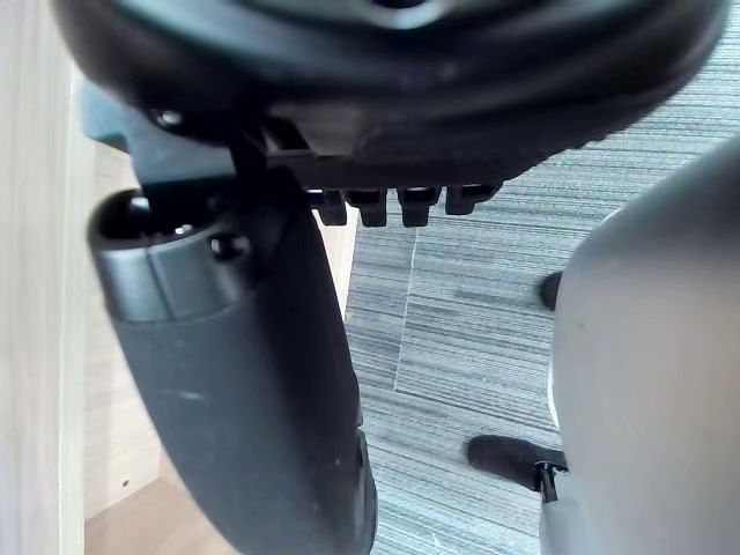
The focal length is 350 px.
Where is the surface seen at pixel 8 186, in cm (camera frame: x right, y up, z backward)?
(-25.6, 6.6, -23.4)

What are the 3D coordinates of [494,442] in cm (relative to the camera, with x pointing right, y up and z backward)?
(19.7, -27.2, -59.1)

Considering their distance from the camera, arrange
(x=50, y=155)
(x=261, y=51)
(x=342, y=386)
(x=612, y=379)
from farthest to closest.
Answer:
(x=50, y=155), (x=612, y=379), (x=342, y=386), (x=261, y=51)

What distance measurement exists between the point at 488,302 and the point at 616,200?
0.24 meters

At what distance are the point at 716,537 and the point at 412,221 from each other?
0.14 metres

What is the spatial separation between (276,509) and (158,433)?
0.03 m

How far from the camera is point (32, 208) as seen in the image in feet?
0.75

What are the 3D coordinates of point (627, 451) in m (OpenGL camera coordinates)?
(0.095, -0.065, -0.133)

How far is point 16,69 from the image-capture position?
0.23 m

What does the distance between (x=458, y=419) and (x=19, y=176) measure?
24.54 inches

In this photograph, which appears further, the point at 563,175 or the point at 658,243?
the point at 563,175

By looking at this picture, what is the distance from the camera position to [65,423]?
0.24 metres

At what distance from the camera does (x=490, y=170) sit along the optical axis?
0.226ft

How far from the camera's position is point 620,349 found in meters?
0.14

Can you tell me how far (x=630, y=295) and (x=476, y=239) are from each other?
19.62 inches

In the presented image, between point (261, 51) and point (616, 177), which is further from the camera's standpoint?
point (616, 177)

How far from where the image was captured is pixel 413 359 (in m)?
0.63

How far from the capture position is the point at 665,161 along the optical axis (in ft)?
1.62

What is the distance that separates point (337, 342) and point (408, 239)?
1.841ft

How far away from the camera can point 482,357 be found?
59.1 cm

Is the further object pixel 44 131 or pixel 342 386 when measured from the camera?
pixel 44 131

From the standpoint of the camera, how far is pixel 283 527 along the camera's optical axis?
6.9cm

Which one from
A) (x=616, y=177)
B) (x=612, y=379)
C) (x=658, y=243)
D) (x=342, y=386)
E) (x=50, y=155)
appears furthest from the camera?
(x=616, y=177)
